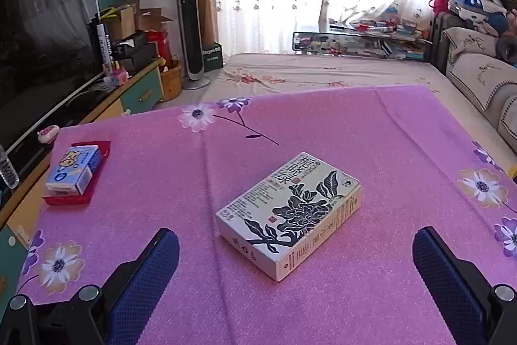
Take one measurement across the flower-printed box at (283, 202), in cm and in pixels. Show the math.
Physical span ≈ 7.5 cm
Edges: (262, 179), (321, 243)
Span in pixels = √((321 − 262)² + (243 − 179)²) = 87 px
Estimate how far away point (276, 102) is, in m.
0.40
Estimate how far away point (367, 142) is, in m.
0.35
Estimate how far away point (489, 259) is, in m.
0.21
